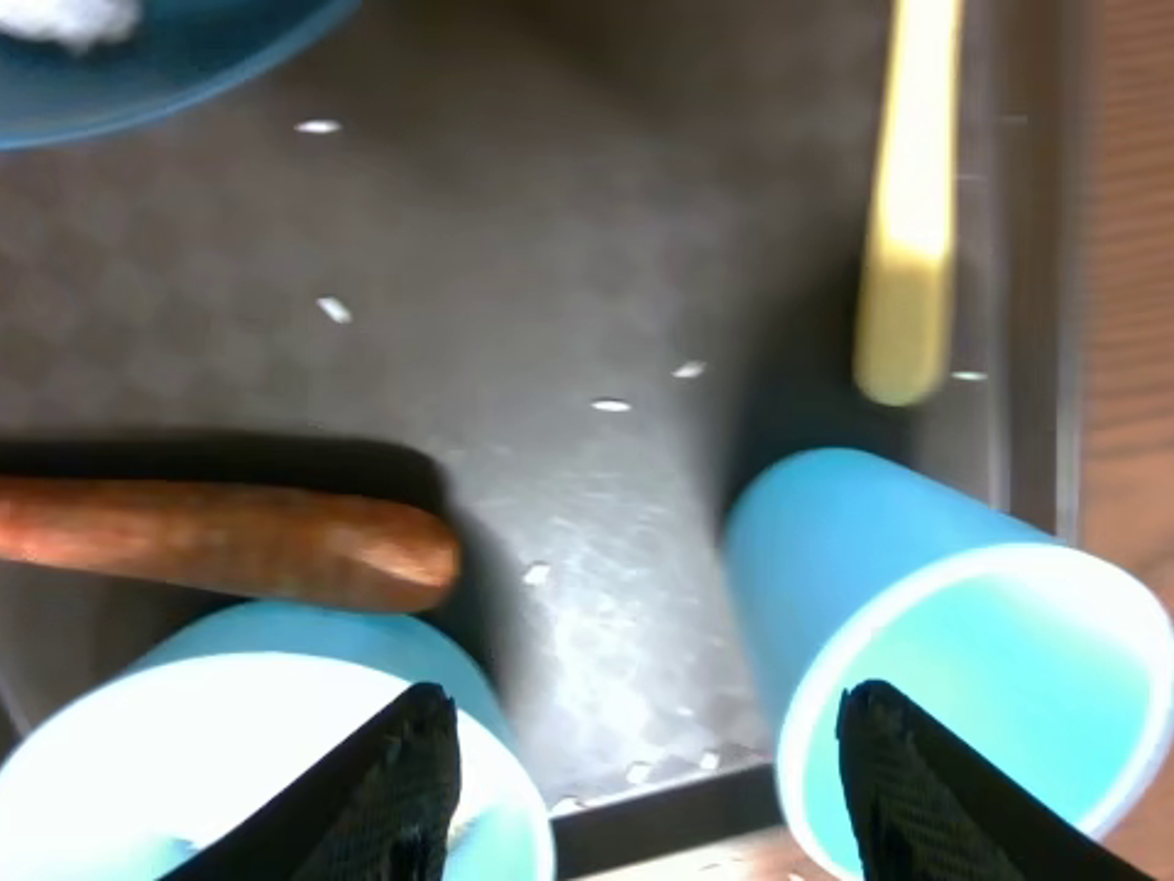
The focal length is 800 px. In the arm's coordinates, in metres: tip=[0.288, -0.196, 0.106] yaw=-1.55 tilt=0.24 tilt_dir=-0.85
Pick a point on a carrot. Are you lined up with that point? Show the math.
Carrot: at (350, 551)
Spot straight below the gripper: (558, 442)
Error right in the picture ≈ -0.048 m
Error up in the picture ≈ -0.016 m
Picture right, in the arm's axes = (cos(yaw), sin(yaw)) = (cos(-1.55), sin(-1.55)) = (0.021, -1.000)
Picture up, in the arm's axes = (-sin(yaw), cos(yaw)) = (1.000, 0.021)
Move = error right × picture right + error up × picture up = -0.048 × (0.021, -1.000) + (-0.016) × (1.000, 0.021) = (-0.017, 0.048) m
Goal = tip + move = (0.288, -0.196) + (-0.017, 0.048) = (0.271, -0.148) m
Length of the move = √((-0.017)² + 0.048²) = 0.051 m
Lined up (within 0.02 m)? 0.051 ≥ 0.02, so no
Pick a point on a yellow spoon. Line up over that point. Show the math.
Yellow spoon: at (911, 248)
Spot straight below the gripper: (558, 442)
Error right in the picture ≈ 0.086 m
Error up in the picture ≈ 0.048 m
Picture right, in the arm's axes = (cos(yaw), sin(yaw)) = (cos(-1.55), sin(-1.55)) = (0.021, -1.000)
Picture up, in the arm's axes = (-sin(yaw), cos(yaw)) = (1.000, 0.021)
Move = error right × picture right + error up × picture up = 0.086 × (0.021, -1.000) + 0.048 × (1.000, 0.021) = (0.050, -0.085) m
Goal = tip + move = (0.288, -0.196) + (0.050, -0.085) = (0.338, -0.281) m
Length of the move = √(0.050² + (-0.085)²) = 0.099 m
Already lined up (within 0.02 m)? 0.099 ≥ 0.02, so no
